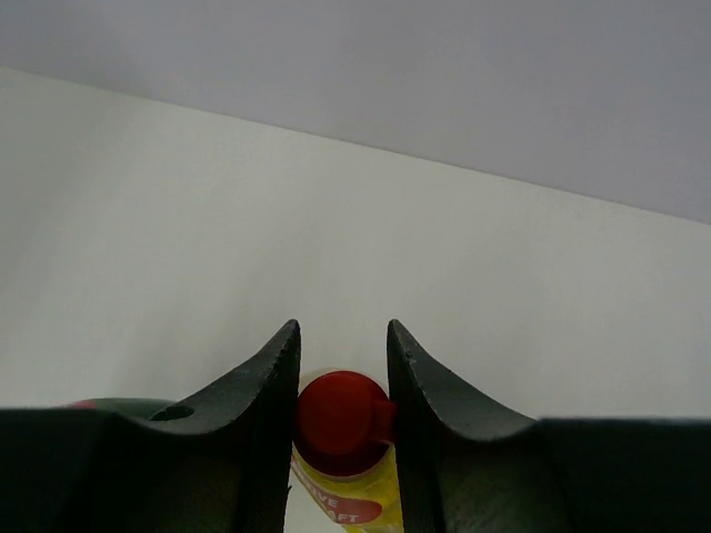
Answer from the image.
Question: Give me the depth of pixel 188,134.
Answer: 18.3 inches

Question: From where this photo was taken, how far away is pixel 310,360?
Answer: 14.0 inches

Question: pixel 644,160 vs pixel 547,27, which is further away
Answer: pixel 644,160

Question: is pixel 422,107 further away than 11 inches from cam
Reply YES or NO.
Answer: YES

